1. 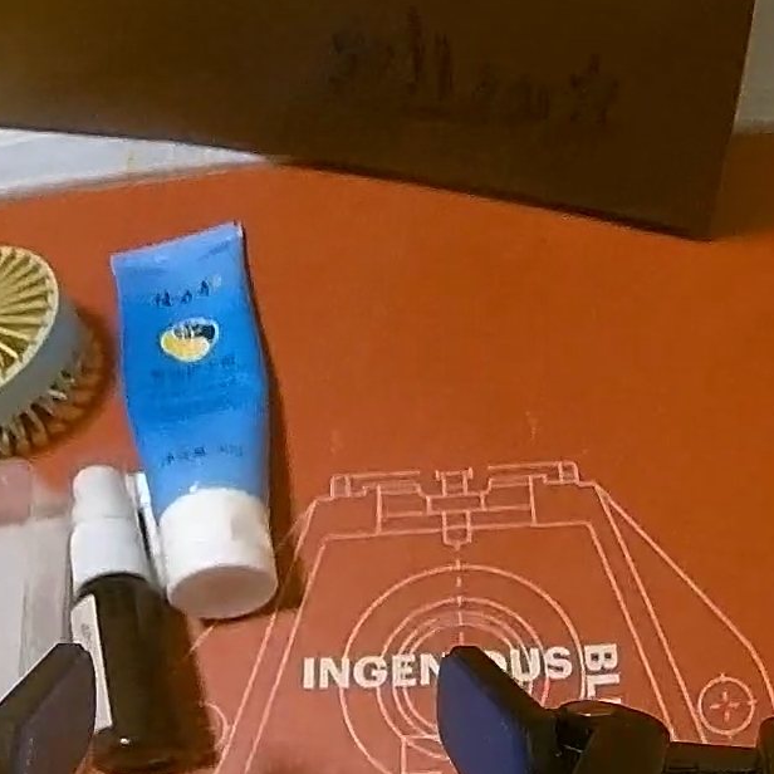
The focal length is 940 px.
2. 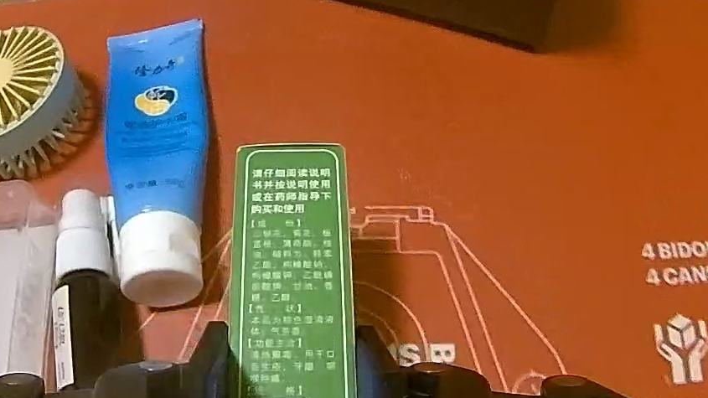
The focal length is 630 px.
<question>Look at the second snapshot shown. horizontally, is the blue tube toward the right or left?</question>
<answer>left</answer>
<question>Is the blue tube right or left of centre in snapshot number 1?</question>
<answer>left</answer>
